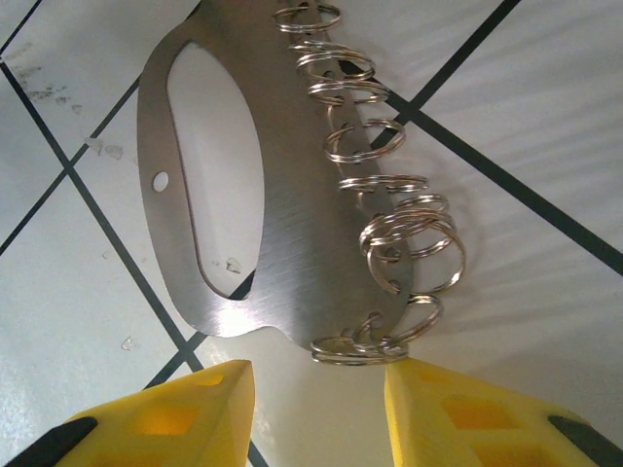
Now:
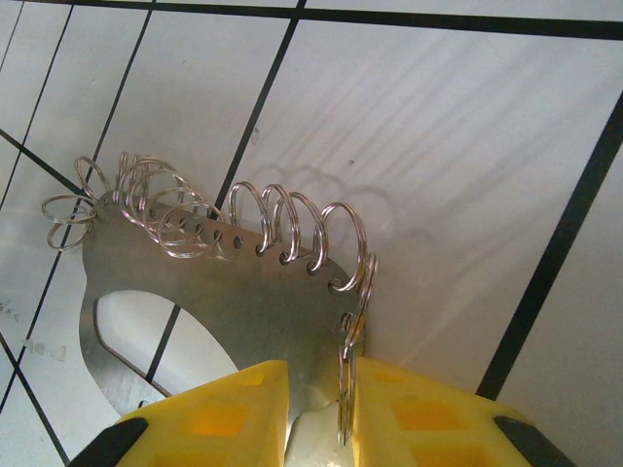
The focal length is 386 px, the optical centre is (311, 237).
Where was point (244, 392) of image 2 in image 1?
on the gripper
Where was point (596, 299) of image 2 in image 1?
out of view
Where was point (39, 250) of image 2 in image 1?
[130, 35]
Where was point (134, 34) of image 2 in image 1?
out of view
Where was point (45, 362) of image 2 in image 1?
[121, 169]
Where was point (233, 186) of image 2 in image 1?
[513, 15]
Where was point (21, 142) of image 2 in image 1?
out of view
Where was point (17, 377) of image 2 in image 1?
[67, 178]
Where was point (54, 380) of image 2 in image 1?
[136, 193]
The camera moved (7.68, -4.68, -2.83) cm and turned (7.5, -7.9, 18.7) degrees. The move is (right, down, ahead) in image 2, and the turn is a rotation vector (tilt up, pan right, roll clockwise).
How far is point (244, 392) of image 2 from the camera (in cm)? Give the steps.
Same point in image 1: it moves with the camera, so can't triangulate
Depth: about 7.3 cm
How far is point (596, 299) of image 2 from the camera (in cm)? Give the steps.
Same point in image 1: out of view, so can't triangulate
Depth: about 7.3 cm
